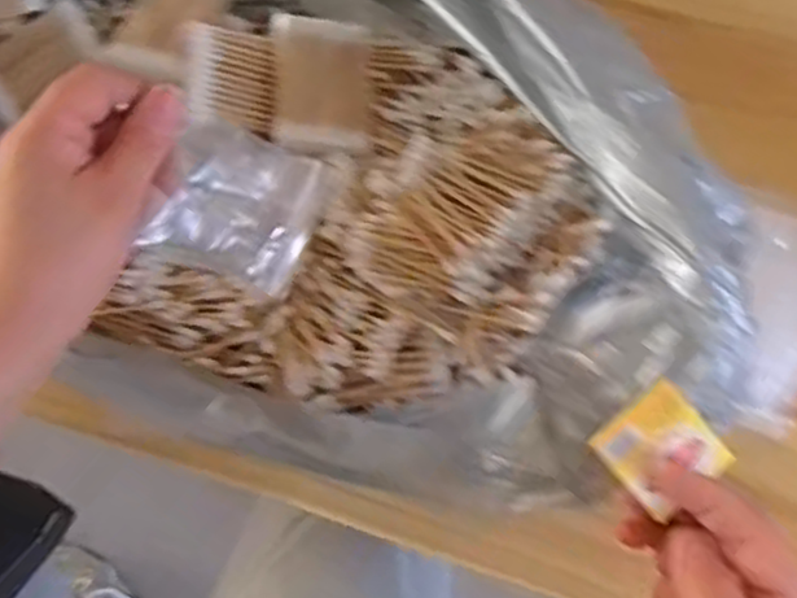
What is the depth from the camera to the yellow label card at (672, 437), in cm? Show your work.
Edge pixels: (644, 393), (718, 478)
Actual size across the line of sight ≈ 4.4 cm
Apparent size = √((718 - 644)² + (478 - 393)²) = 113 px
Focal length ≈ 920 px
Distance = focal length · actual size / apparent size = 920 · 4.4 / 113 = 35.8 cm
